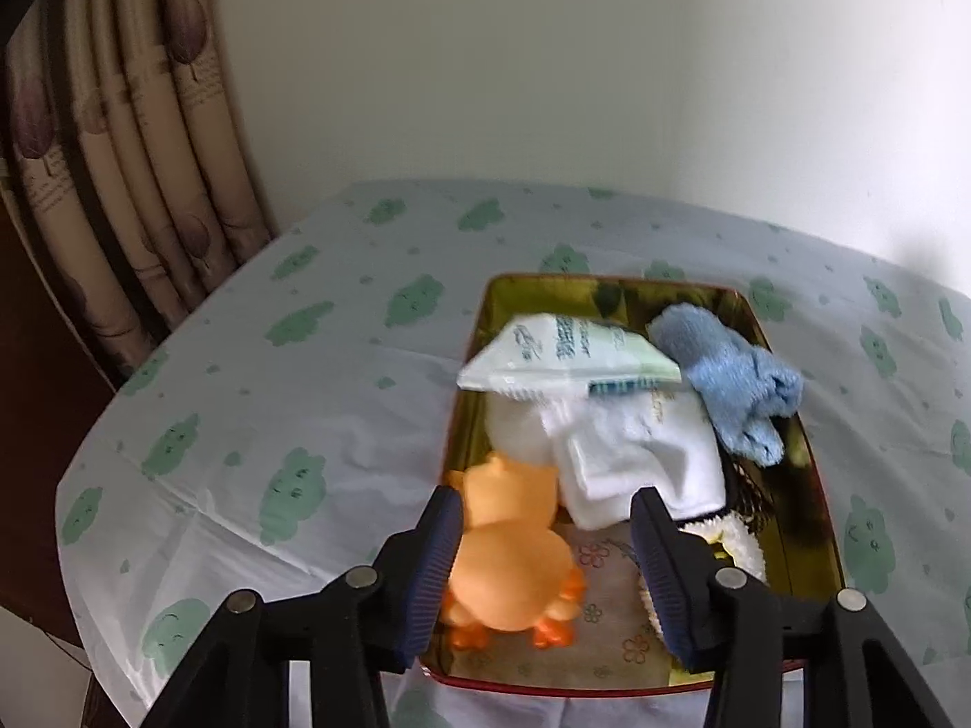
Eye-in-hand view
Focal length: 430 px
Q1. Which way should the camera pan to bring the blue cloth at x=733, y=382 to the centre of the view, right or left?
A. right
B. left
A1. A

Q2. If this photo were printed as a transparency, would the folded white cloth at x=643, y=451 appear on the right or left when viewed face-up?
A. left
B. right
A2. B

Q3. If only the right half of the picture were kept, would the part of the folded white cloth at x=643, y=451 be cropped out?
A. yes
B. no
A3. B

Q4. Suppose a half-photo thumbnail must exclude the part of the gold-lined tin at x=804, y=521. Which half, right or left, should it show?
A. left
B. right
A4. A

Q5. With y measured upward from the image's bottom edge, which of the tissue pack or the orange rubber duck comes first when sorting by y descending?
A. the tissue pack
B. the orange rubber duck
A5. A

